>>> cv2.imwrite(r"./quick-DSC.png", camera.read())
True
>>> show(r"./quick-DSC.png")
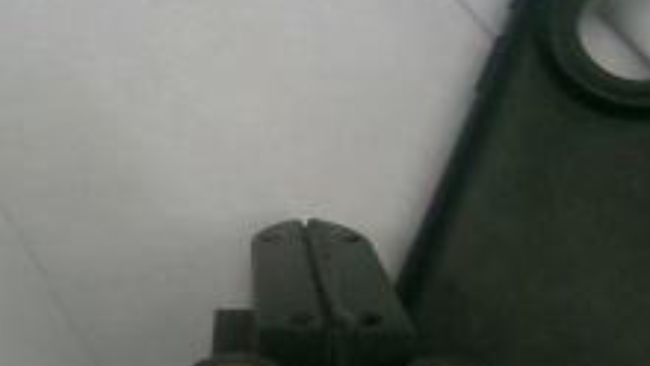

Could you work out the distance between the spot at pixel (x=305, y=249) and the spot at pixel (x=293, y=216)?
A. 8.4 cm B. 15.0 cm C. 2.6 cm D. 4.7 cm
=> C
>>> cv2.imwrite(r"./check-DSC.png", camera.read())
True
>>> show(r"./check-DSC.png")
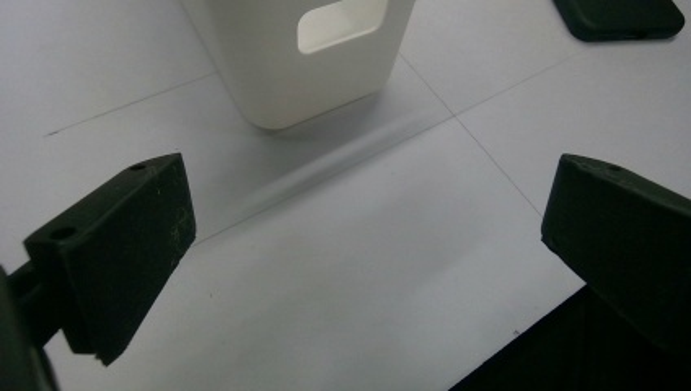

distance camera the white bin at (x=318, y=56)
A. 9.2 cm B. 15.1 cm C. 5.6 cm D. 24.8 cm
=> B
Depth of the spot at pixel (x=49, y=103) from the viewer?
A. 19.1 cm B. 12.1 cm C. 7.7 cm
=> A
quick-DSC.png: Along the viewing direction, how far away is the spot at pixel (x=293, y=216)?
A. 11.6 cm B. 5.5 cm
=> A
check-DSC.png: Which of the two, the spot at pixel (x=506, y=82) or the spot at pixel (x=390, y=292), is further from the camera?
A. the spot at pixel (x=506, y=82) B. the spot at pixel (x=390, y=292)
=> A
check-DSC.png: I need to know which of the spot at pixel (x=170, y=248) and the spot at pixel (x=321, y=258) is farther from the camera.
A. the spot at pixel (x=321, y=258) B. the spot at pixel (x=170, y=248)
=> A
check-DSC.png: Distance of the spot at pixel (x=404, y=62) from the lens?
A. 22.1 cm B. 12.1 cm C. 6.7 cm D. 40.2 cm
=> A
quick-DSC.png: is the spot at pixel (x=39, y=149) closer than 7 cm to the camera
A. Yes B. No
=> B
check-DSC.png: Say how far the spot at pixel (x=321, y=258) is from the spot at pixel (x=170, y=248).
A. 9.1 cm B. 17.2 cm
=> A
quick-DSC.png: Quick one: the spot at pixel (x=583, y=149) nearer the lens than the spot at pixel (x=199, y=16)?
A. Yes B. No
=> A
